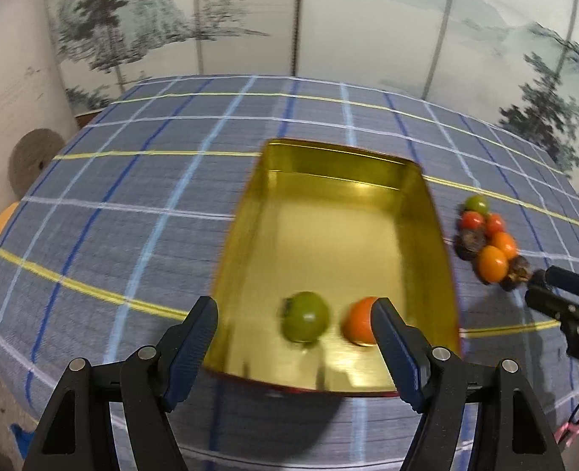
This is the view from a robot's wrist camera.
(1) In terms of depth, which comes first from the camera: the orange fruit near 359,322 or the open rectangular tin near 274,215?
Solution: The nearer one is the orange fruit.
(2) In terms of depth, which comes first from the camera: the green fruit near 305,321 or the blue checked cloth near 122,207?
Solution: The nearer one is the green fruit.
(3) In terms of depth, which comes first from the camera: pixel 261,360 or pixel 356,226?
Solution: The nearer one is pixel 261,360.
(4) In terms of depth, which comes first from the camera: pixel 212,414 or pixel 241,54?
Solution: The nearer one is pixel 212,414.
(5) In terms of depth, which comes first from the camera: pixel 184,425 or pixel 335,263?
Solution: The nearer one is pixel 184,425.
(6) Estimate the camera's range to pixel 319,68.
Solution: The depth is 0.777 m.
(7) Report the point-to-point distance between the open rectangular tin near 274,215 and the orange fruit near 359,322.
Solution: Best guess: 0.138 m.
